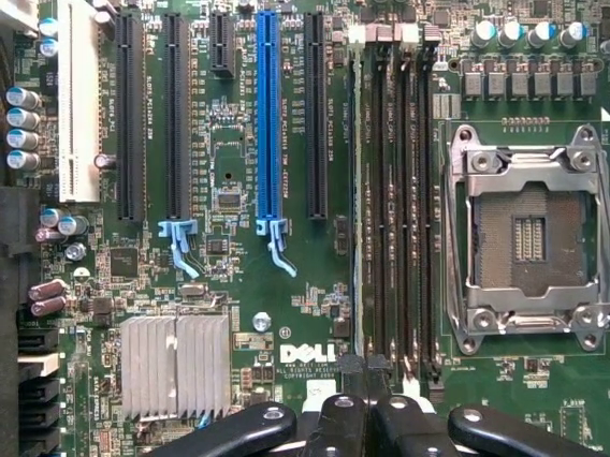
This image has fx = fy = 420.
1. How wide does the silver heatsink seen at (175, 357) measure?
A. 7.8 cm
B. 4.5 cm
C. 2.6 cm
B. 4.5 cm
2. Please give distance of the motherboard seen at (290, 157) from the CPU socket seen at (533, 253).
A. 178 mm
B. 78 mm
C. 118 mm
C. 118 mm
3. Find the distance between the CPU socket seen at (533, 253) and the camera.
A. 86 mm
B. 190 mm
B. 190 mm
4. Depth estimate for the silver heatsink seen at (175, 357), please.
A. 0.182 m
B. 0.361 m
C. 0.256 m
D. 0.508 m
A. 0.182 m
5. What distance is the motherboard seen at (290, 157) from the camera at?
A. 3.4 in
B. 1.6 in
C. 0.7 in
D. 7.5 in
D. 7.5 in
